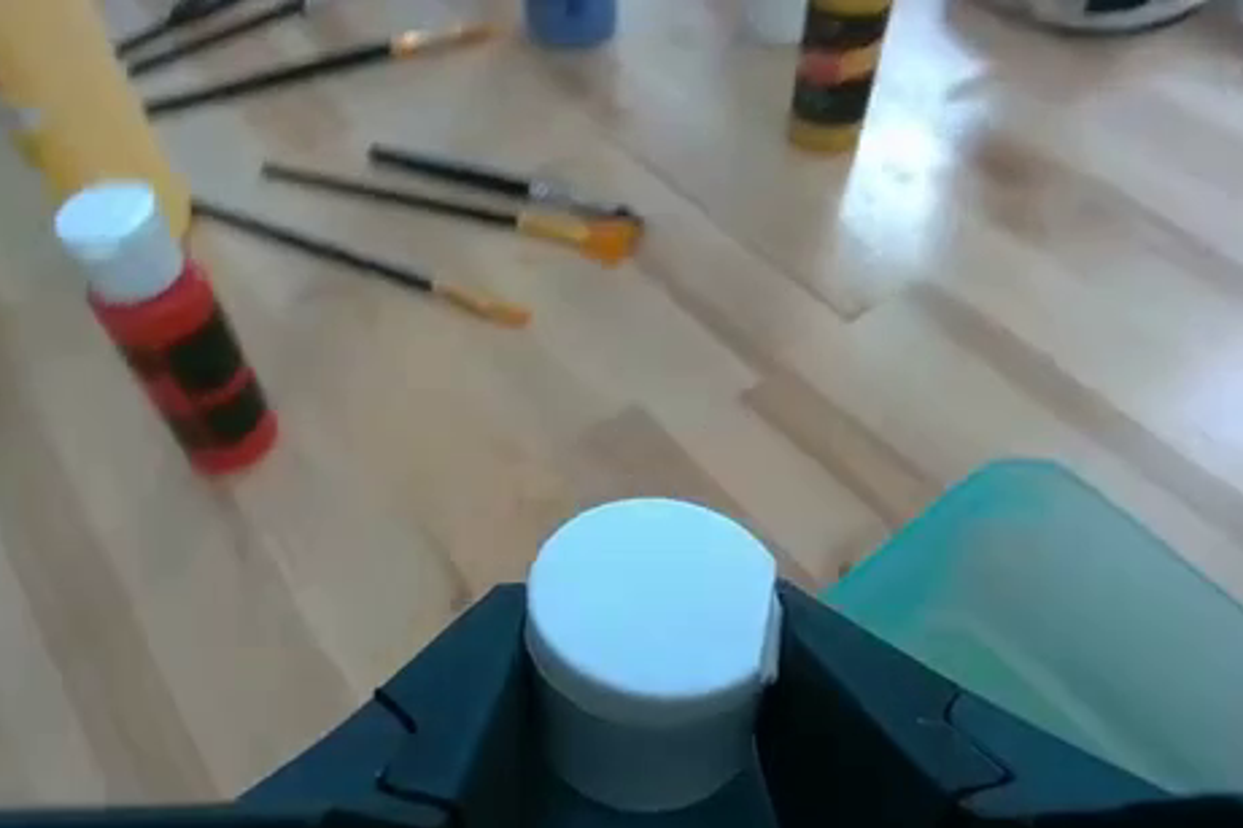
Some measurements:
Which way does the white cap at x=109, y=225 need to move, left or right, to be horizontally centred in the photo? Right
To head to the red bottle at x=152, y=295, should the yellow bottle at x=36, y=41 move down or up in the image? Down
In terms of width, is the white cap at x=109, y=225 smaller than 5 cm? Yes
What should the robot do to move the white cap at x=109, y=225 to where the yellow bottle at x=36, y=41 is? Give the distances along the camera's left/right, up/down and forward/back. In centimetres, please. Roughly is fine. Left by 6 cm, up by 8 cm, forward by 6 cm
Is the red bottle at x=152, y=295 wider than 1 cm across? Yes
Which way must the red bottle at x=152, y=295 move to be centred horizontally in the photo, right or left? Right
